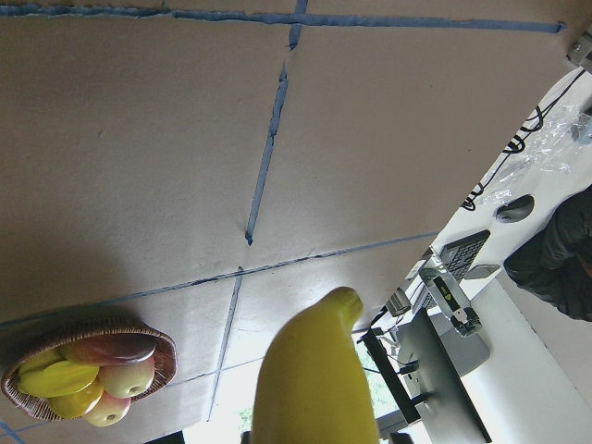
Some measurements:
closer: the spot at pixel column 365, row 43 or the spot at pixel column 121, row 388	the spot at pixel column 365, row 43
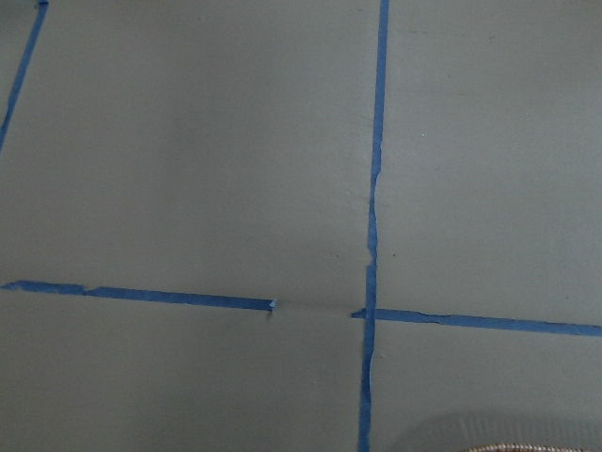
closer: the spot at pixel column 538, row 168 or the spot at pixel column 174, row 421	the spot at pixel column 174, row 421
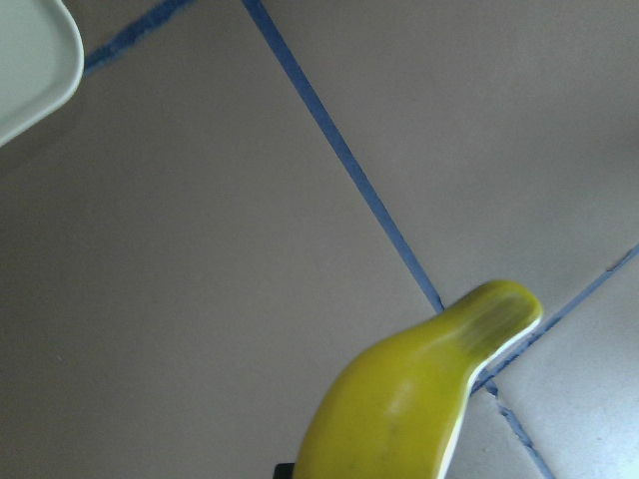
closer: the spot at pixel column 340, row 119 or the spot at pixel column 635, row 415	the spot at pixel column 340, row 119
